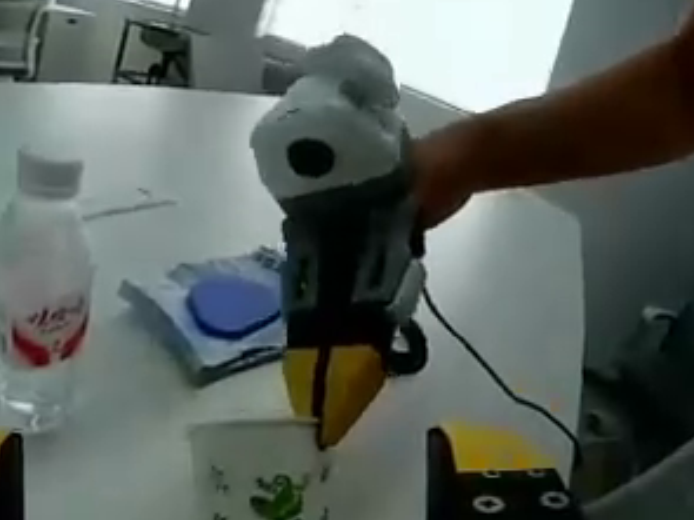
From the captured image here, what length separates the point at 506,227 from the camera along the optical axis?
3.973 ft

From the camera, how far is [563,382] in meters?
0.59

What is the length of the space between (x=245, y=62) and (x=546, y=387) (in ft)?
5.29

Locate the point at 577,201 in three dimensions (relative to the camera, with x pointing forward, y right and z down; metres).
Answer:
(2.243, 1.151, -0.256)

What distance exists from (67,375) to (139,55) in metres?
3.37

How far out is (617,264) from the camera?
2.21 m

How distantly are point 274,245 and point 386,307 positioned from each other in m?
0.39

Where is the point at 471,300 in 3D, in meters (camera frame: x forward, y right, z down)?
(0.704, 0.183, 0.059)

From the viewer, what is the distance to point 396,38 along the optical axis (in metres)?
2.54

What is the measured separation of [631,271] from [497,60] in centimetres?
124.6

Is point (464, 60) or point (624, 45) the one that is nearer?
point (624, 45)

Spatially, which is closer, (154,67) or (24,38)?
(24,38)

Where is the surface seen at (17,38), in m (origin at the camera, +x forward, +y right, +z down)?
(2.249, -1.905, -1.324)

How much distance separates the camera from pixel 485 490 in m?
0.09

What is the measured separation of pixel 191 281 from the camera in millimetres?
453

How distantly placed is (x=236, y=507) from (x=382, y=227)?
15.5cm

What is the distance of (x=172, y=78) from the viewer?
9.863ft

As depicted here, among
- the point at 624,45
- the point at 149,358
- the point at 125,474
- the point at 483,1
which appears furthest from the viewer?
the point at 483,1

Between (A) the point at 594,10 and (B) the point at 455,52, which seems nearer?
(A) the point at 594,10

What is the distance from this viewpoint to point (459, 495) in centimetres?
8.5

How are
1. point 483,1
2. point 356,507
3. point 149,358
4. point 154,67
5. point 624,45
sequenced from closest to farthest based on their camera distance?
1. point 356,507
2. point 149,358
3. point 624,45
4. point 483,1
5. point 154,67

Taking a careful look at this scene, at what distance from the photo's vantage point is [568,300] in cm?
88.3

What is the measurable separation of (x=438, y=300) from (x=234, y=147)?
529 millimetres
